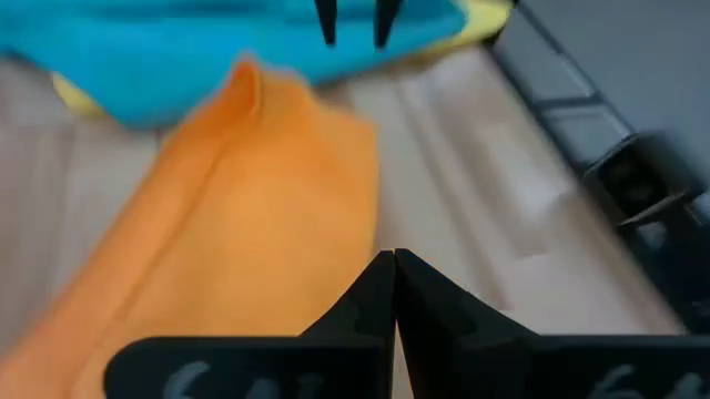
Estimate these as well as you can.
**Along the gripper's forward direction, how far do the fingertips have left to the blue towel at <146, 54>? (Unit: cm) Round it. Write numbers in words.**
fifteen centimetres

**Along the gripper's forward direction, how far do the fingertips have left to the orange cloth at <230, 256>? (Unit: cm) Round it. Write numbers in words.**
six centimetres

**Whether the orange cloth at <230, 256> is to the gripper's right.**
no

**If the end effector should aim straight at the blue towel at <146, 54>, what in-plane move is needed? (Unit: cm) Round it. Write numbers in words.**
left by fifteen centimetres / up by seven centimetres

